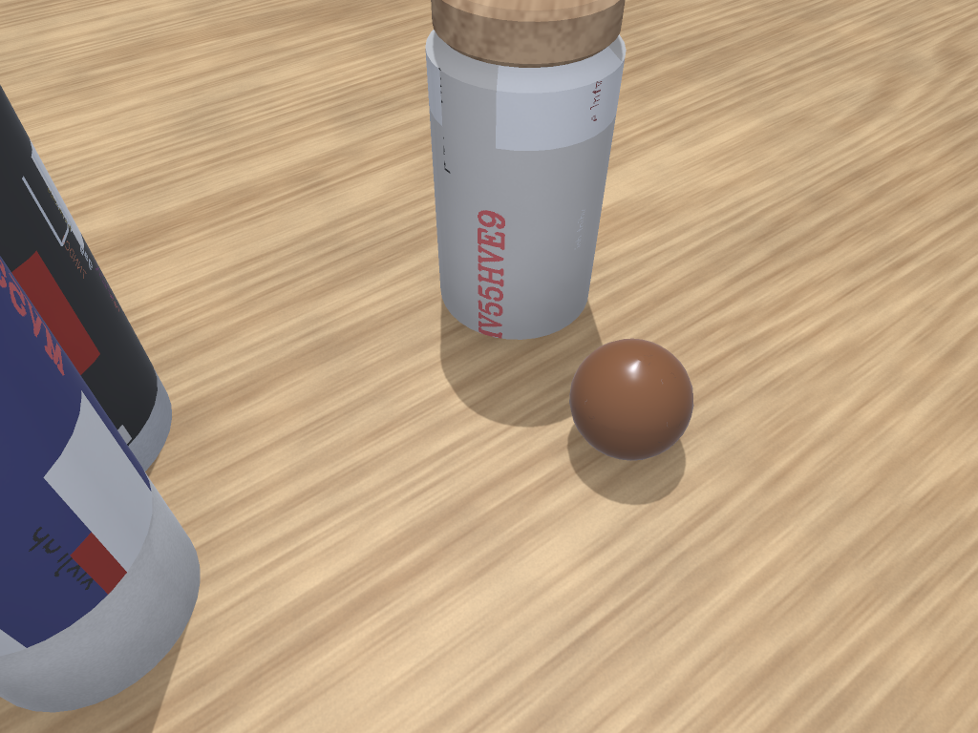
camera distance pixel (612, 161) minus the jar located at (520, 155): 15 centimetres
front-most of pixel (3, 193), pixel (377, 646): pixel (3, 193)
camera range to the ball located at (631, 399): 21 centimetres
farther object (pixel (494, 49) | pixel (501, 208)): pixel (501, 208)
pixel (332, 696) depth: 18 centimetres
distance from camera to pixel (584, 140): 21 centimetres
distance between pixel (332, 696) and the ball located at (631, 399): 12 centimetres
